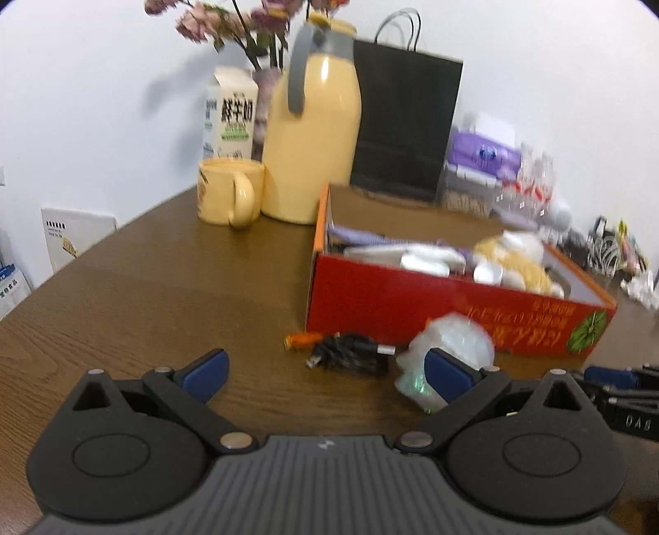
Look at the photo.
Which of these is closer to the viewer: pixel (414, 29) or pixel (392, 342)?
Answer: pixel (392, 342)
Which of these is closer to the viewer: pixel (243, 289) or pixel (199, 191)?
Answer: pixel (243, 289)
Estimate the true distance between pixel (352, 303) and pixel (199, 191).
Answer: approximately 294 millimetres
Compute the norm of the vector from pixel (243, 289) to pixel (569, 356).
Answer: approximately 345 millimetres
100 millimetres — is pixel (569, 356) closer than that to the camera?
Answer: nope
